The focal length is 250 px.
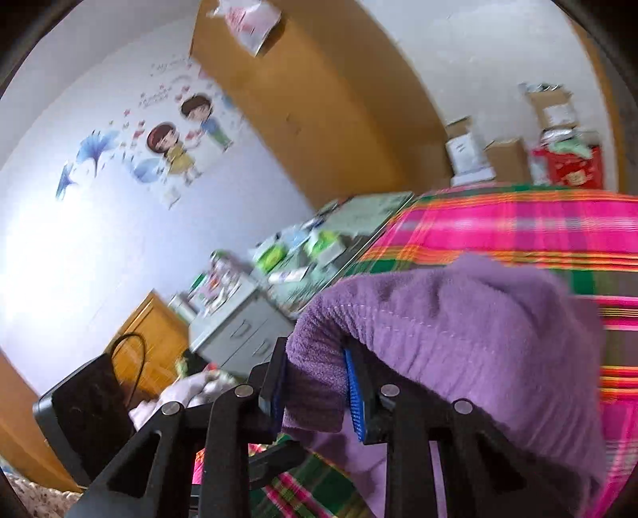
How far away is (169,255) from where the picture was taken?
1.219 m

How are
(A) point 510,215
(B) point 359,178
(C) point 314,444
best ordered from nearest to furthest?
(C) point 314,444 < (A) point 510,215 < (B) point 359,178

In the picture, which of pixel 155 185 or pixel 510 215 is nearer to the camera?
pixel 510 215

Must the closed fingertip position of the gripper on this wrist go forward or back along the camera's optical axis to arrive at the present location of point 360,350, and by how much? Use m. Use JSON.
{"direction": "back", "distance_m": 0.032}

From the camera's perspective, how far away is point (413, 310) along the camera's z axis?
95mm

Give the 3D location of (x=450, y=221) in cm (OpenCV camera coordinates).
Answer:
(21.7, -9.3, 34.6)

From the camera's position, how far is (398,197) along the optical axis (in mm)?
835

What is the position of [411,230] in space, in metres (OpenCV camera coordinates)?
(0.160, -0.081, 0.384)

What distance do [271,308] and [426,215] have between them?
2.656ft

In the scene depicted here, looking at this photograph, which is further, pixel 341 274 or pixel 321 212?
pixel 321 212

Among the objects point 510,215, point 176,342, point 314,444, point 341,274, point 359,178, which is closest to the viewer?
point 314,444

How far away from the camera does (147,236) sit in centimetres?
113.6

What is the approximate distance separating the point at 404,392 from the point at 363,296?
0.047 meters

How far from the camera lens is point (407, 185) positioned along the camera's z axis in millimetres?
891

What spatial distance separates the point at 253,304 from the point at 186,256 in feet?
1.950

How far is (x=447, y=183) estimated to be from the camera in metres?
1.034

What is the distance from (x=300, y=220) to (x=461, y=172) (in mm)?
1041

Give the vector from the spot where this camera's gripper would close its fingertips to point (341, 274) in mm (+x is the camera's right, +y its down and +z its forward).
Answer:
(69, -50, 551)

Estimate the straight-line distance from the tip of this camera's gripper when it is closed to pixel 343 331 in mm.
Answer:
30

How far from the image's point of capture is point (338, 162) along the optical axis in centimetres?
104.3

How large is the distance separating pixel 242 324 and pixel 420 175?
100.2 cm

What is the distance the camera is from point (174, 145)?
1.099 meters

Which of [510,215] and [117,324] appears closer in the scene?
[510,215]

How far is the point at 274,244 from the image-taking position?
3.463 ft

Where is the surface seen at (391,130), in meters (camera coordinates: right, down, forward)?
(0.296, -0.586, 0.804)

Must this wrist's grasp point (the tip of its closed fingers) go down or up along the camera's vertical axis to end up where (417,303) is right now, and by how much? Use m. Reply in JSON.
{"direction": "up", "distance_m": 0.026}

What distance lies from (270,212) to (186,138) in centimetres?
73.0
